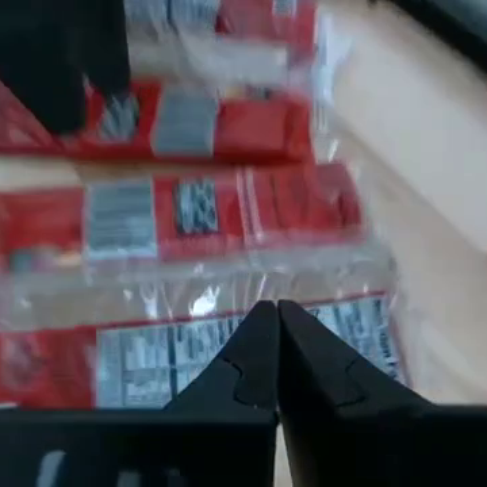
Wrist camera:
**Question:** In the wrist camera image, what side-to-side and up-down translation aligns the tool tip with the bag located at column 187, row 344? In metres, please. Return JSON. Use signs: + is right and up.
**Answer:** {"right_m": -0.026, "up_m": -0.034}

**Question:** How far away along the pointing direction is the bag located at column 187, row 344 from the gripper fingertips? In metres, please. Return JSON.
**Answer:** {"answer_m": 0.040}

